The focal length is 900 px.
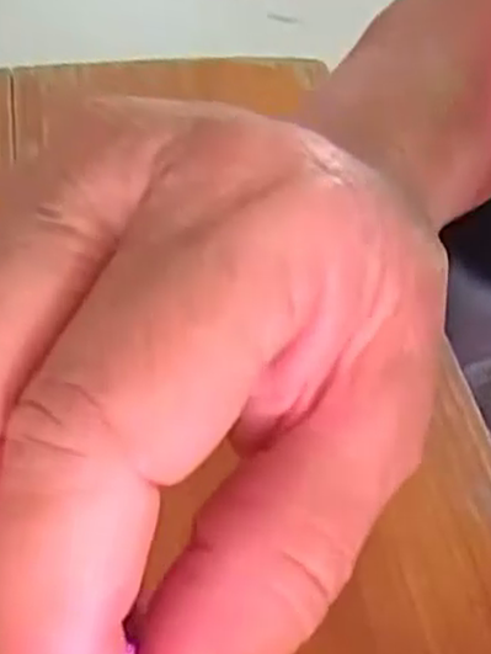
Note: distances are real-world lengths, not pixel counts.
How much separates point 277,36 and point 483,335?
0.464 m

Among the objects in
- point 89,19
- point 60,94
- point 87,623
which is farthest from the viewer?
point 89,19

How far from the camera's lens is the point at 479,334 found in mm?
907

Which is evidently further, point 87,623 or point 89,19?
point 89,19

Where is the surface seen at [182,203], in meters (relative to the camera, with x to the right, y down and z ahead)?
(-0.008, -0.015, 0.114)

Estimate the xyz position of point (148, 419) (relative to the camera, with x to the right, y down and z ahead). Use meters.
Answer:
(-0.011, 0.010, 0.101)

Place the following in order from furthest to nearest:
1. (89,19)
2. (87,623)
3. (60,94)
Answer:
(89,19), (60,94), (87,623)

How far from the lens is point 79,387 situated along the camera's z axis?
10.1 centimetres

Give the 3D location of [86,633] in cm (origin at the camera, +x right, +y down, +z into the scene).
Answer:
(-1.8, 3.5, 10.2)

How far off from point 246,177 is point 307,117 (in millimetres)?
237

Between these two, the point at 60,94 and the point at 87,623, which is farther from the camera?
the point at 60,94

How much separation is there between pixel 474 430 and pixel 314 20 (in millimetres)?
330

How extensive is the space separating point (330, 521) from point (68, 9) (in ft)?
1.744

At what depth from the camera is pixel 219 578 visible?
0.115 metres

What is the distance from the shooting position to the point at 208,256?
0.350 feet

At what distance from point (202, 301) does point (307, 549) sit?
1.53 inches

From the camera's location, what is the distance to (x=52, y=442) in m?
0.099

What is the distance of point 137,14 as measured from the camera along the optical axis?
0.568m

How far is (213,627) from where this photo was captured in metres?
0.113

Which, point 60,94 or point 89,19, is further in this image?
point 89,19

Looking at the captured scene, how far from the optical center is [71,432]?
0.323ft

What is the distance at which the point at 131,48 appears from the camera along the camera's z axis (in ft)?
1.941
